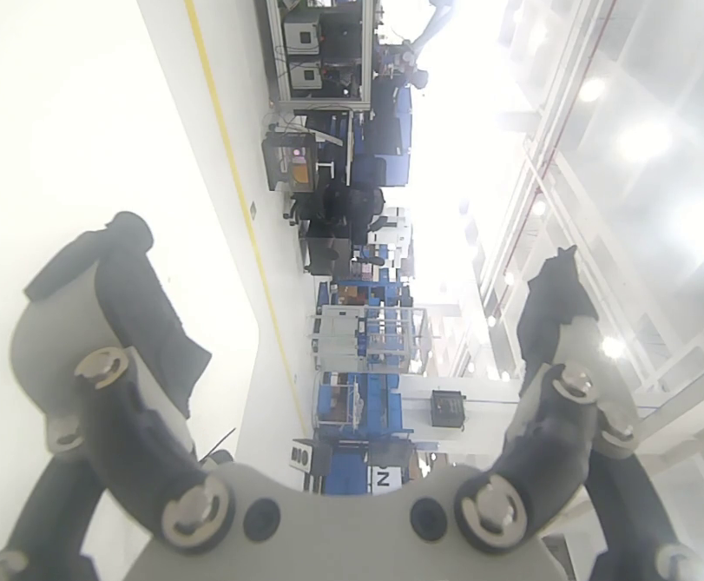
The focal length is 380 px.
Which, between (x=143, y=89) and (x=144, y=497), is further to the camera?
(x=143, y=89)

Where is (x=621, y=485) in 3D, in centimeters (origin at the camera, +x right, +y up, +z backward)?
(5.8, -4.1, -8.9)

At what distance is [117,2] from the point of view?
37.3cm

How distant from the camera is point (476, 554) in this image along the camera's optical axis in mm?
72

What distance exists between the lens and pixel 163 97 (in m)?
0.474

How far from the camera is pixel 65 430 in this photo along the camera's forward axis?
0.296ft

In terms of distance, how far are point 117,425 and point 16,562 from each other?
28 mm

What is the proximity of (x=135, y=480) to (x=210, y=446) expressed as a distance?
0.682 metres

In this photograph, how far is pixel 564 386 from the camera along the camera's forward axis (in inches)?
3.60

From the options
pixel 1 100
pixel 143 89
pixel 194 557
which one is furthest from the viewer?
pixel 143 89

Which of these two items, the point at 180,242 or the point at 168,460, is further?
the point at 180,242

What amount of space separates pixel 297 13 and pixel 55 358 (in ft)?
10.729

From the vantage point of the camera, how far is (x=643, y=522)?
84mm

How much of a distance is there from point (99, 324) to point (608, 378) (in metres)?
0.122

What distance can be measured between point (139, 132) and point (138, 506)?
1.531 ft

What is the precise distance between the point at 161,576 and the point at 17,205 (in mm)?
333

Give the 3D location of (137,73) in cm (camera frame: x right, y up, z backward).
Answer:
(-24.6, 25.2, -41.7)

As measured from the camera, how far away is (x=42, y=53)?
292 mm

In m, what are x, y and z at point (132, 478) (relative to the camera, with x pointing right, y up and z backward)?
(-0.042, -0.035, -0.080)

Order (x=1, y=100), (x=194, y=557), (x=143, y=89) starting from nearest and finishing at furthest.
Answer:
(x=194, y=557)
(x=1, y=100)
(x=143, y=89)

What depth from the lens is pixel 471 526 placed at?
7.2 centimetres

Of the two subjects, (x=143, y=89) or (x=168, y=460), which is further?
(x=143, y=89)

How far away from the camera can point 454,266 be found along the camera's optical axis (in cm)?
689.2
